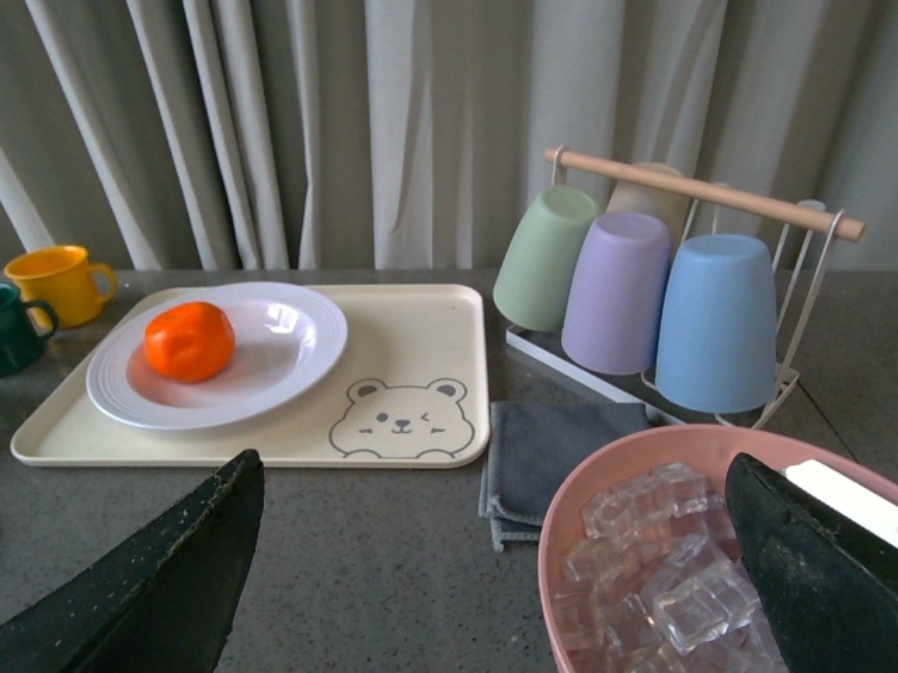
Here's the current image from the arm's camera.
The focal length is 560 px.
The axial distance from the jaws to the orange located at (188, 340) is 33.1 cm.
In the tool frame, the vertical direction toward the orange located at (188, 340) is down.
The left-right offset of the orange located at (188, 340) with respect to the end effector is 22.9 cm to the left.
